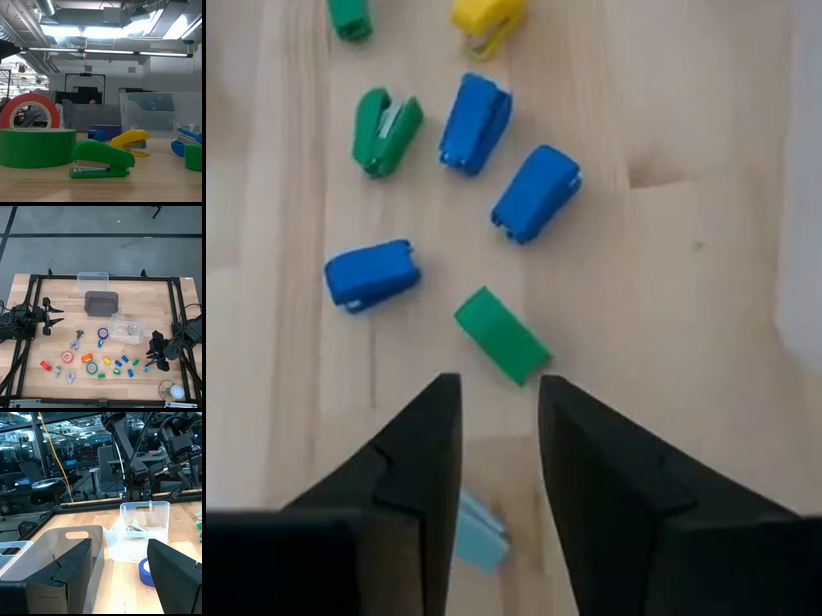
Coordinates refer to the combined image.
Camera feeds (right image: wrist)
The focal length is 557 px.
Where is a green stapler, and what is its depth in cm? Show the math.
Position in the image: (504, 334)
Edges: (484, 352), (518, 320)
Size in pixels = √((518 - 484)² + (352 - 320)²) = 47 px
Actual size ≈ 1.7 cm
Distance from the camera = focal length · actual size / size in pixels = 557 · 1.7 / 47 = 20.1 cm
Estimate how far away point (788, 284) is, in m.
0.202
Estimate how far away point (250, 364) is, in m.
0.260
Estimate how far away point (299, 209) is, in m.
0.275
